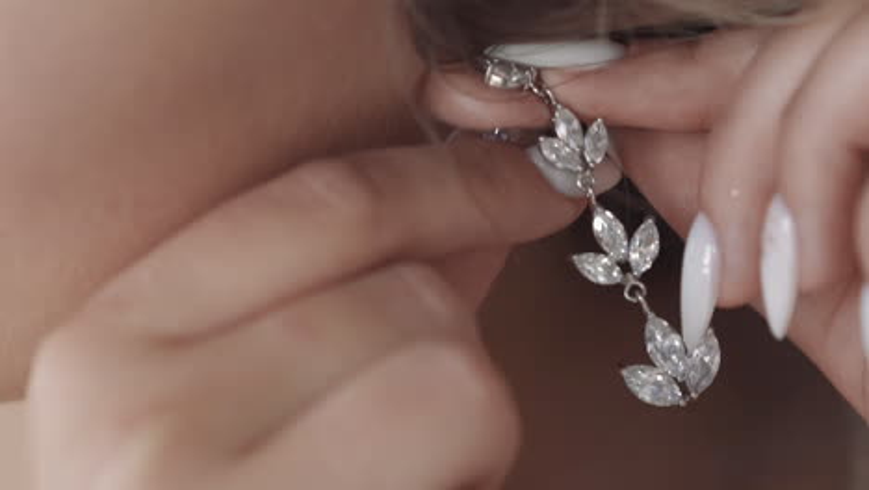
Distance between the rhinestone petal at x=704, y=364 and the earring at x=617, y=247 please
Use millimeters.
22 mm
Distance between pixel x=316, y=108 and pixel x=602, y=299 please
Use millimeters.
75 mm
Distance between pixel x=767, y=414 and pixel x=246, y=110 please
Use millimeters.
115 mm
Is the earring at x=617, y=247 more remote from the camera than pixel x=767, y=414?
nope
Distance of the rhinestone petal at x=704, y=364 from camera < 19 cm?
nope
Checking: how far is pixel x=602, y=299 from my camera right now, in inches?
10.9 in
